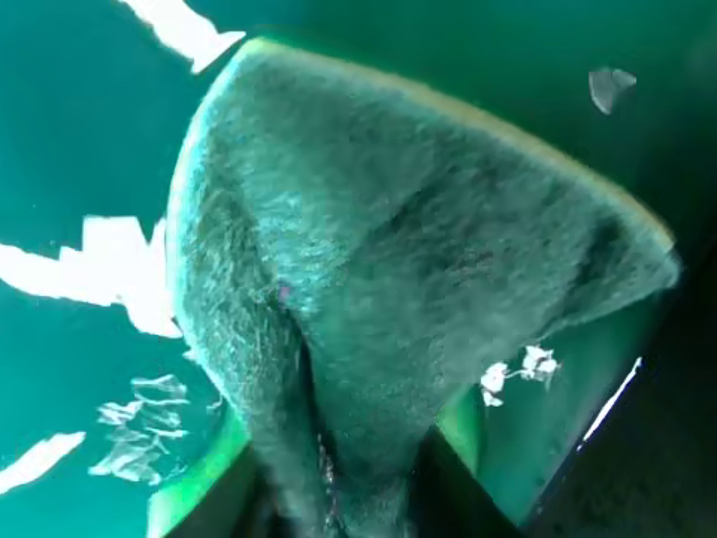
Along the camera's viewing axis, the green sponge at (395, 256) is 6.8 centimeters out.
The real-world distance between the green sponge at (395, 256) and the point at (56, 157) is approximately 6.0 centimeters.
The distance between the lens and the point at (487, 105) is 8.2 centimeters.
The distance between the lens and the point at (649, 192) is 9.1 centimeters.
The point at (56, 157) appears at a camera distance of 8.1 centimeters.
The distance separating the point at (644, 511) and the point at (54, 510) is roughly 14.4 centimeters.
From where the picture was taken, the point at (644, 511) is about 10.5 centimeters away.
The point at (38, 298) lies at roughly 9.4 centimeters from the camera.
